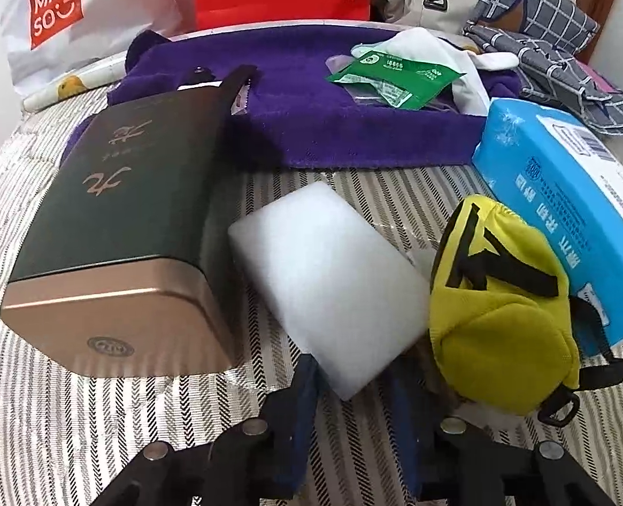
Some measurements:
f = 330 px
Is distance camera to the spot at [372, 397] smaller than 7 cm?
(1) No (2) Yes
1
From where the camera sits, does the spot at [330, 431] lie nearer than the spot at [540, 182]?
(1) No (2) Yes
2
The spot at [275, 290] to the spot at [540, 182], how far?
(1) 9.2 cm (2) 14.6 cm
2
